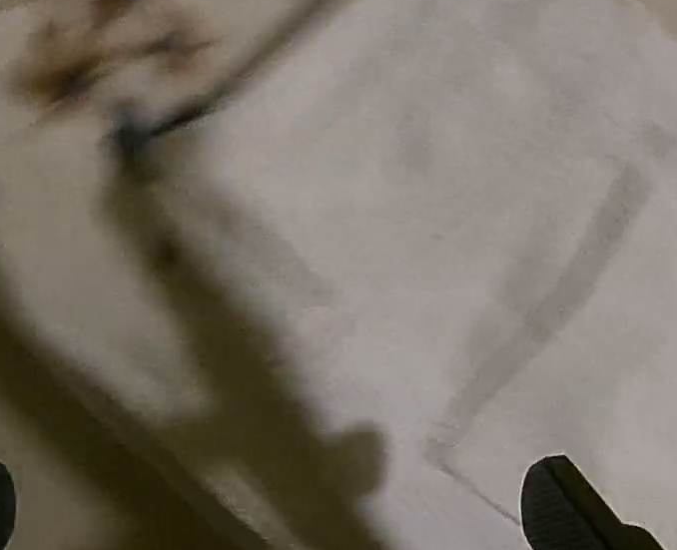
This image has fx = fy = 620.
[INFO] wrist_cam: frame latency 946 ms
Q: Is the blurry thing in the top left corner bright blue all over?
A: No, the blurry thing in the top left corner is mostly brown.
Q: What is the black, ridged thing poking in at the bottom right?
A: It is one of the fingers of your gripper.
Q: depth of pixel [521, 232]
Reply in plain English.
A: The image puts pixel [521, 232] at a depth of 16.6 cm.
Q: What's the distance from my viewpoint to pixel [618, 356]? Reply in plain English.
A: Pixel [618, 356] appears at a camera distance of 17.1 cm.
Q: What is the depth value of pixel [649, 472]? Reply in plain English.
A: The distance from the camera to pixel [649, 472] is 17.3 cm.
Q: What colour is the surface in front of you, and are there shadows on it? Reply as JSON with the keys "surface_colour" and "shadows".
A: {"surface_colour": "pale grey", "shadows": true}
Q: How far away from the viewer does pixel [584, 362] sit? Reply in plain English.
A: The depth of pixel [584, 362] is 16.8 cm.
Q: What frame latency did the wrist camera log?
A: 946 ms
